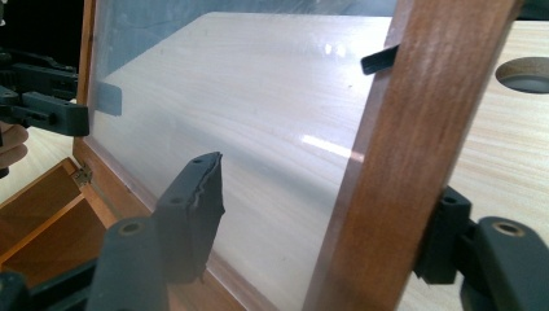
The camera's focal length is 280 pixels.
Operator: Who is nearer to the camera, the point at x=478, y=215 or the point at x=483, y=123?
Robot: the point at x=478, y=215
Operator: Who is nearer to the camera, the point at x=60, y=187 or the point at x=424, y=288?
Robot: the point at x=424, y=288
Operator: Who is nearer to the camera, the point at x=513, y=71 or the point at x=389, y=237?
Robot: the point at x=389, y=237
